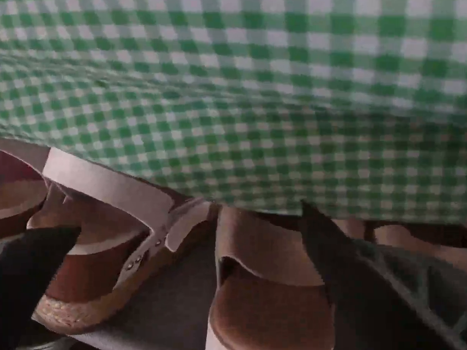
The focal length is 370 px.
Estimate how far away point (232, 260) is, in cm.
21.3
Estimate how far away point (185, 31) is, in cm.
7.4
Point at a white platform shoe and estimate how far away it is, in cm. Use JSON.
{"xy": [270, 343], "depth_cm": 15.7}
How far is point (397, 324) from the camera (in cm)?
6.9
